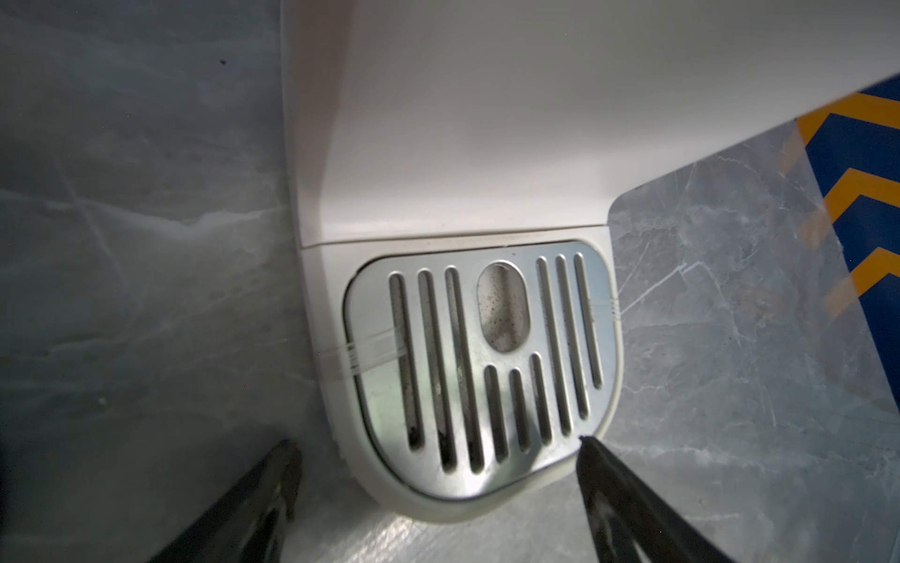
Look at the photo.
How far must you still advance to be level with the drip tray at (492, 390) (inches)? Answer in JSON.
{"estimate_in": 0.5}
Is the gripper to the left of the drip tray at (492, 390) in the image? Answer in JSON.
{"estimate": true}
